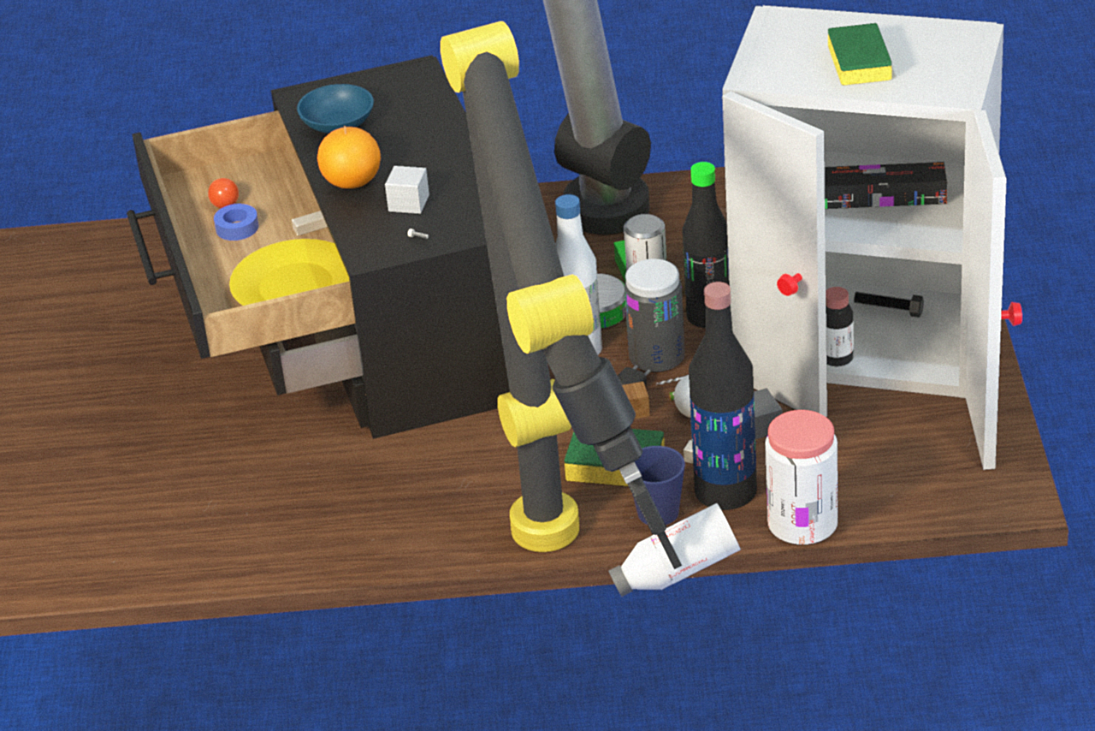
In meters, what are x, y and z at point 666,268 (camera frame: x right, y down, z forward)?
(0.151, -0.123, 3.456)

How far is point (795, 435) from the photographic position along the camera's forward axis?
10.359 feet

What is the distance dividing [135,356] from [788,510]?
0.95 meters

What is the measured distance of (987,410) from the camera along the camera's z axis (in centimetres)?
325.0

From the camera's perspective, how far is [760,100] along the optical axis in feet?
10.60

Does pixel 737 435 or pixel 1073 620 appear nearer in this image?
pixel 737 435

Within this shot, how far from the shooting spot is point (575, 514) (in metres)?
3.25

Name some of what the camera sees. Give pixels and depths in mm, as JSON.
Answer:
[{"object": "plate", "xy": [287, 270], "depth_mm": 3435}]

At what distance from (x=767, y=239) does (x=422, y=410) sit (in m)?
0.49

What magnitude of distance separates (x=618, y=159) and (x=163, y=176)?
1.999 feet

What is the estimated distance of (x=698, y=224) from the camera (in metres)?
3.48

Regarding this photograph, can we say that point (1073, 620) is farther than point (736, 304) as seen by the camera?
Yes

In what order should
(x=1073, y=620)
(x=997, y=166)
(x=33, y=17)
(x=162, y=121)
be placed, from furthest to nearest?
(x=33, y=17) → (x=162, y=121) → (x=1073, y=620) → (x=997, y=166)

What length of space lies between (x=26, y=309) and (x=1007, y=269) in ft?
6.91

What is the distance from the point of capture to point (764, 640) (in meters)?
4.37

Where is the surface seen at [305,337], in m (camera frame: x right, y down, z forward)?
(-0.304, -0.035, 3.433)

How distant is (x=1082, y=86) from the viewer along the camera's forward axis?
5594mm

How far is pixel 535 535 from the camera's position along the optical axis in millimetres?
3229
